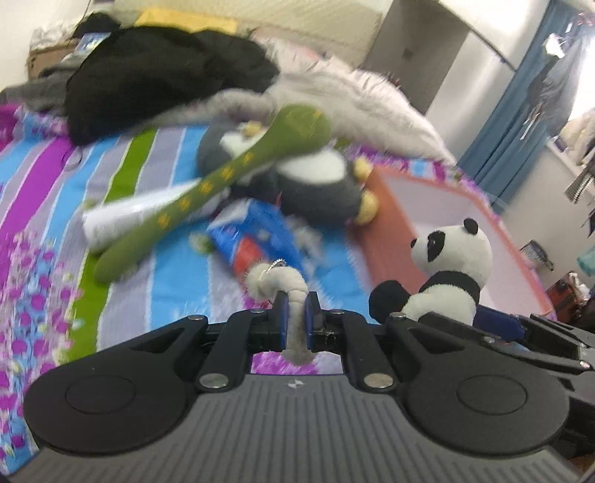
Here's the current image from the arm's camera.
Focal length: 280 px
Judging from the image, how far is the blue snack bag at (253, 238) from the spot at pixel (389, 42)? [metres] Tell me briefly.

~2.104 metres

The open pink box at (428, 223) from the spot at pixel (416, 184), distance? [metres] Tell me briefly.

I'd say 0.138 metres.

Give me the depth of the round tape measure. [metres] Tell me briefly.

There isn't a round tape measure in this view.

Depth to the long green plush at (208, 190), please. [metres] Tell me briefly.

Roughly 0.365 metres.

